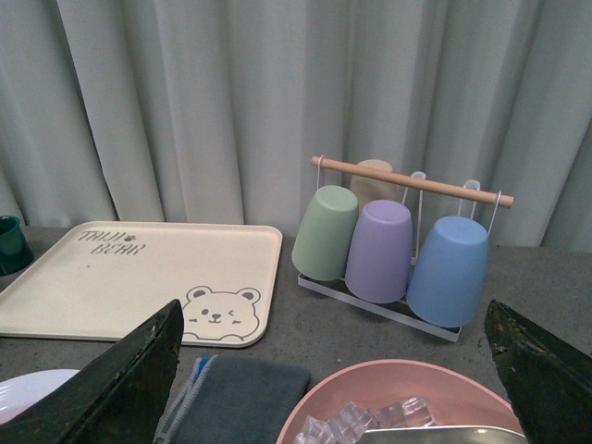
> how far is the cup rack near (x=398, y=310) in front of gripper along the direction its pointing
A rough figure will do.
Roughly 28 cm ahead of the tips.
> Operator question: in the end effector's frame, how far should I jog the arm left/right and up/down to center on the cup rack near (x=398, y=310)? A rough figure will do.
The gripper should go 12 cm right and 26 cm down.
